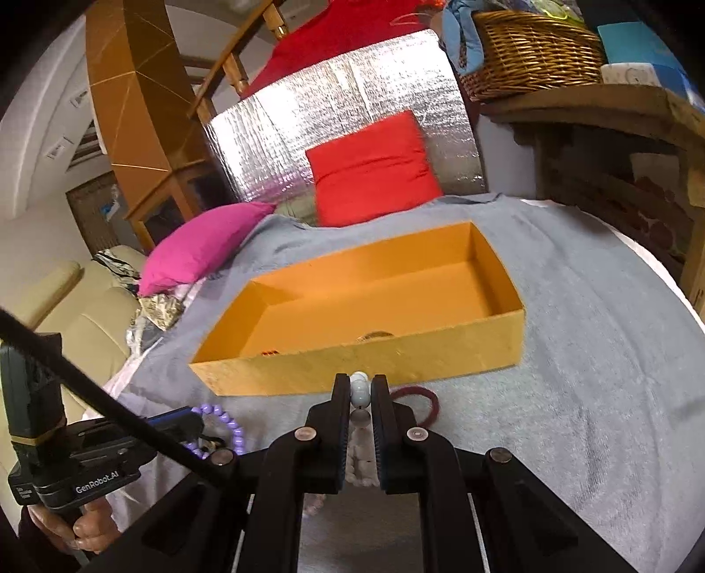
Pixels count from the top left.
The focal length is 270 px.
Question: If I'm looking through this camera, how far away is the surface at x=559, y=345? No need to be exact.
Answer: 8 inches.

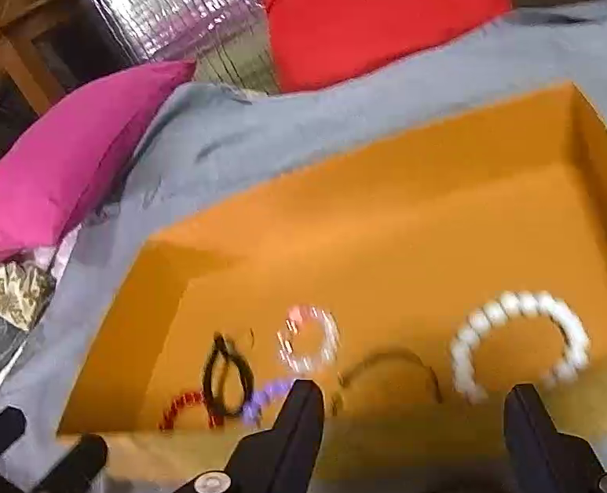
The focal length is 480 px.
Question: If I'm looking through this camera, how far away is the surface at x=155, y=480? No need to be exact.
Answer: 11 inches.

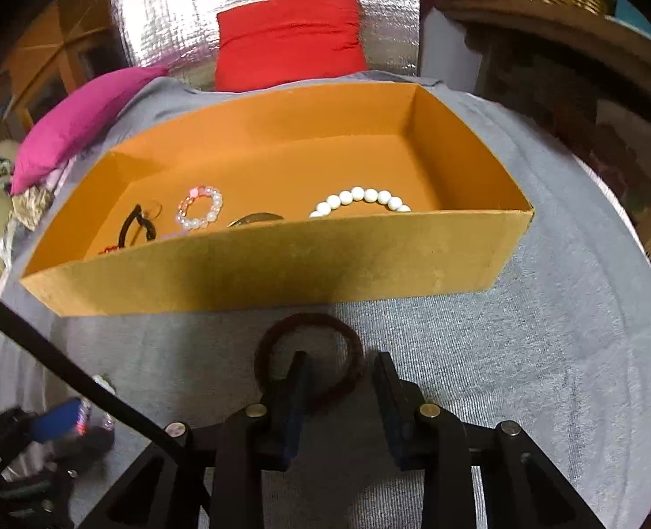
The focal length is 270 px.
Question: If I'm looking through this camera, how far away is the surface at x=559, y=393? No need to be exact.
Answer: 4 inches.

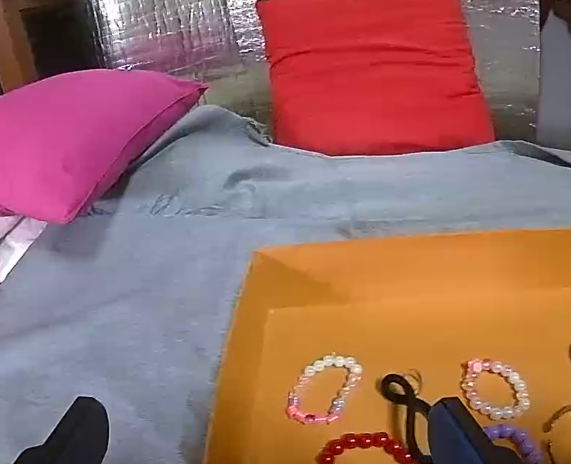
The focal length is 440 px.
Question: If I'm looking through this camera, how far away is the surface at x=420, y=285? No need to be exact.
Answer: 13 inches.

